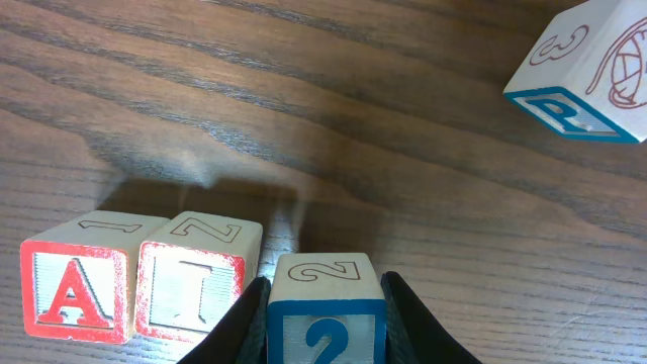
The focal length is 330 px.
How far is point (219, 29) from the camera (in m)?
0.108
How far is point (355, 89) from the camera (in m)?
0.113
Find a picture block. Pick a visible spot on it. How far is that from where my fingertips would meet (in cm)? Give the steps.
Where the fingertips would meet: pixel (319, 301), depth ≈ 9.5 cm
Picture block: pixel (198, 254), depth ≈ 9.0 cm
Forward = object depth − fingertip depth = 9.0 − 9.5 = -0.5 cm
Right of the fingertips ≈ -3.3 cm
Down from the fingertips ≈ -1.5 cm
Straight-line distance = √(forward² + right² + down²) = √((-0.5)² + (-3.3)² + (-1.5)²) = 3.7 cm
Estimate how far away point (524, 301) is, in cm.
12.9
